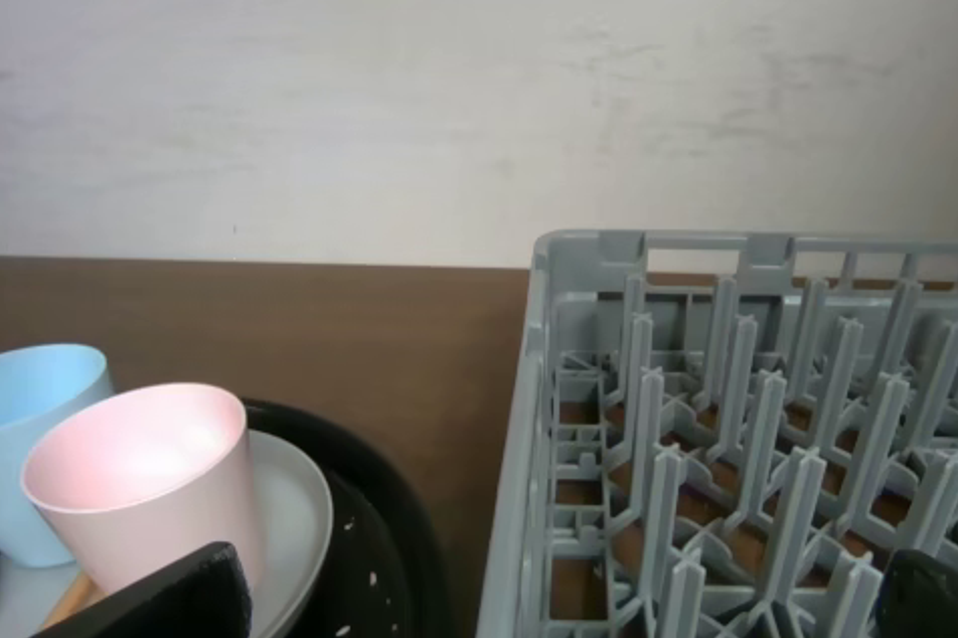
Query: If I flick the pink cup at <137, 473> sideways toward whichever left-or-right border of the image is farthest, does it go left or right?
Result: right
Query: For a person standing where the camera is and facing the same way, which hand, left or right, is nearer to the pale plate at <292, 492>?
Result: left
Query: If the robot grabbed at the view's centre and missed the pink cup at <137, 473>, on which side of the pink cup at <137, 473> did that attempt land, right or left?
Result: right
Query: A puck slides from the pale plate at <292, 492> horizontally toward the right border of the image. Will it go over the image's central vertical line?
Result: yes
